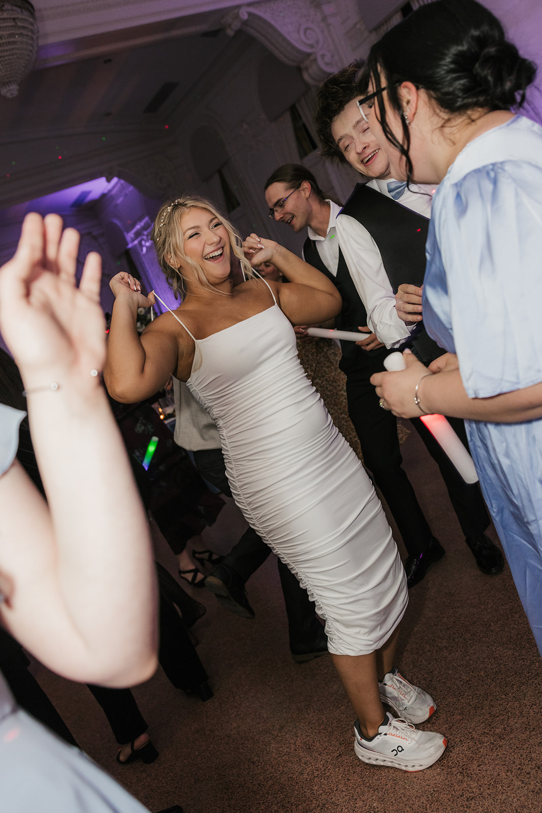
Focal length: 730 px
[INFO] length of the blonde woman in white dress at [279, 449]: 1.69m
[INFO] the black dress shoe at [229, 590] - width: 0.11m
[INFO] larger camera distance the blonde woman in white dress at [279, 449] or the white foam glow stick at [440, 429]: the blonde woman in white dress
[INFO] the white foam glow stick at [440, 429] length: 0.34m
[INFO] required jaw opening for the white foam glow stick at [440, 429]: 0.04m
